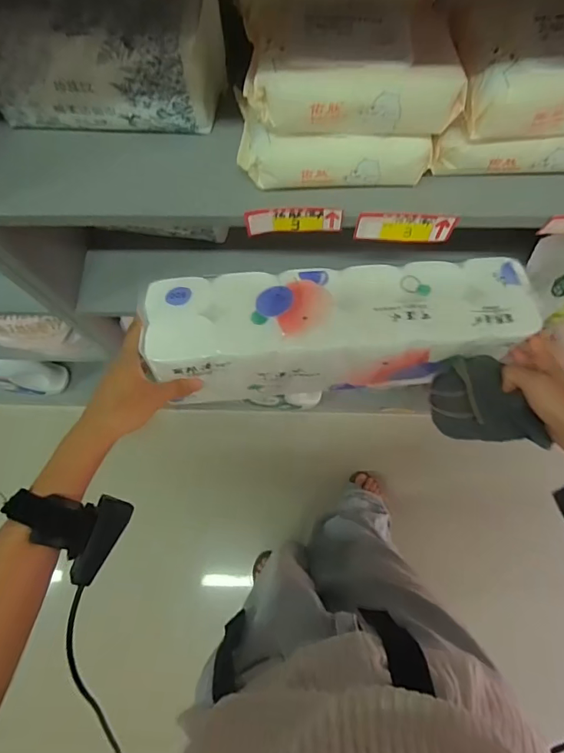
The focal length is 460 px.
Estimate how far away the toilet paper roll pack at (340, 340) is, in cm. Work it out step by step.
Edges: (139, 350), (543, 319)
Real size ≈ 43.4 cm
Size in the image = sqrt((543 - 139)^2 + (350 - 319)^2) = 405 px
Distance from the camera = focal length * real size / size in the image = 460 * 43.4 / 405 = 49.3 cm
